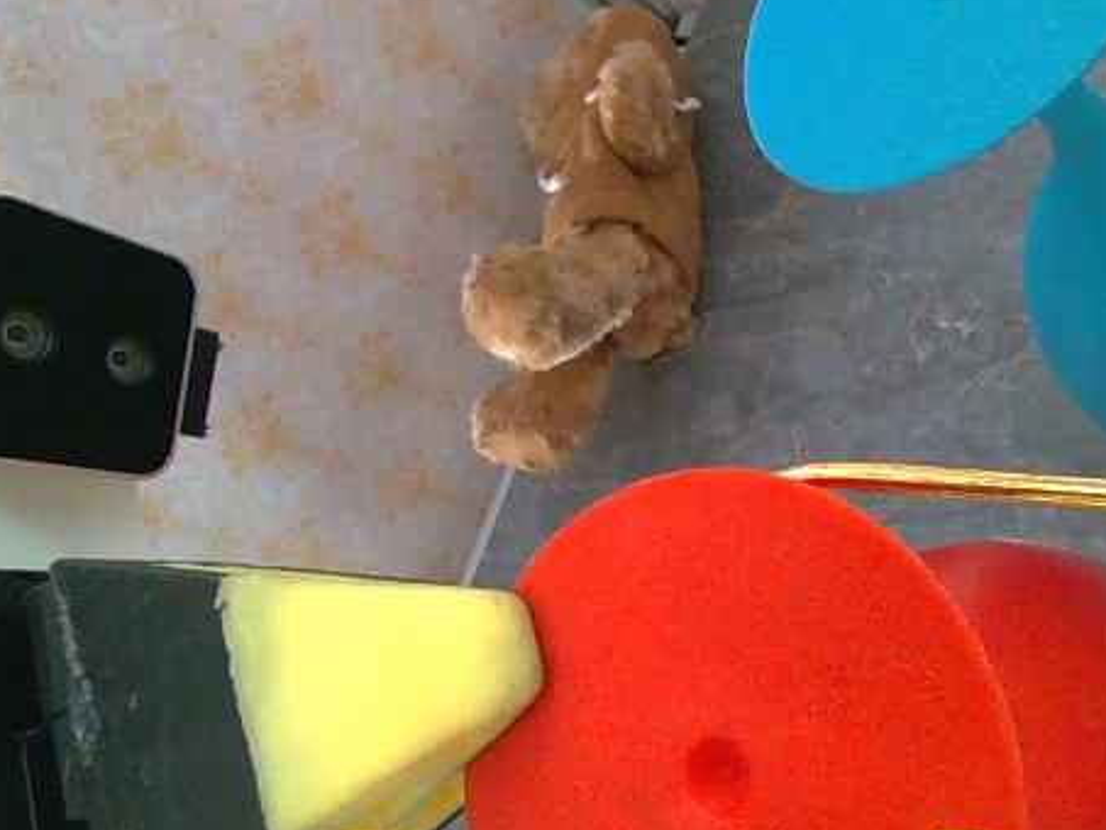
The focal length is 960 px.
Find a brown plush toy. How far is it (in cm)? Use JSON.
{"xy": [606, 284], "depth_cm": 51.7}
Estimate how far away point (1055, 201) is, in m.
0.183
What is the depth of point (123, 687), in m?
0.128
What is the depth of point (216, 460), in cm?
61.9
